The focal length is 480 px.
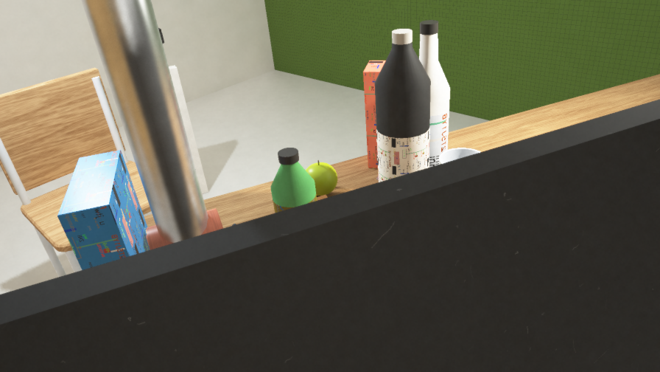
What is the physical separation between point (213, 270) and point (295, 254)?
38mm

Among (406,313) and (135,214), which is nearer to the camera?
(406,313)

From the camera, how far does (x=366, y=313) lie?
26.3 centimetres

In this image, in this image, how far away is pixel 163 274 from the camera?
20.3 centimetres

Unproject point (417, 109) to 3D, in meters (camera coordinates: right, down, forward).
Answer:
(0.135, -0.118, 0.743)

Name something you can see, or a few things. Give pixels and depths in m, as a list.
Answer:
- bottle (402,111): 0.741 m

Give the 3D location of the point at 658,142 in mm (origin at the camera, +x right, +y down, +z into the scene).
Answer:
(202, -26, 296)

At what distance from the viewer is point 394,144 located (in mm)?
775

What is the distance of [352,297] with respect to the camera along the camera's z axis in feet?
0.83

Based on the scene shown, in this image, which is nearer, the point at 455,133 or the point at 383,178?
the point at 383,178

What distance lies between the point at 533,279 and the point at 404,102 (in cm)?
46.3

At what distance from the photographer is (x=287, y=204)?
703mm

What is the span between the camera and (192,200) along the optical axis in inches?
19.80

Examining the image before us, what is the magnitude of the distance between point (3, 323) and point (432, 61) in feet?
2.44

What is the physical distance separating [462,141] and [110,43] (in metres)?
0.82

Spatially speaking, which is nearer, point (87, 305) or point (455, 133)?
point (87, 305)

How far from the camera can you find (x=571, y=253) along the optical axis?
0.31m

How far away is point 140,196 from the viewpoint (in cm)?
172.9
